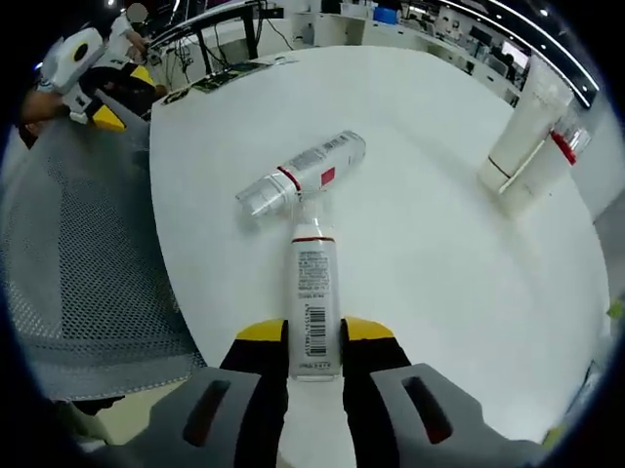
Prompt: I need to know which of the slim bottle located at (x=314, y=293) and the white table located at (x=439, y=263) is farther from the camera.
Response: Looks like the white table.

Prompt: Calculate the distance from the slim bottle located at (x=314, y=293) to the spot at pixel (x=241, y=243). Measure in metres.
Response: My estimate is 0.079 m.

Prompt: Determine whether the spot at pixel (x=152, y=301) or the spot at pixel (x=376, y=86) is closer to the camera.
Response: The spot at pixel (x=152, y=301) is closer.

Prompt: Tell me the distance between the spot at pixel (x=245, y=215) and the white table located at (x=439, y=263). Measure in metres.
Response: It's about 0.175 m.

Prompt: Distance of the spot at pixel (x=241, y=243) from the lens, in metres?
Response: Depth: 0.161 m.

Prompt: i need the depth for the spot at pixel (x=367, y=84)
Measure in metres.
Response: 0.304 m from the camera.

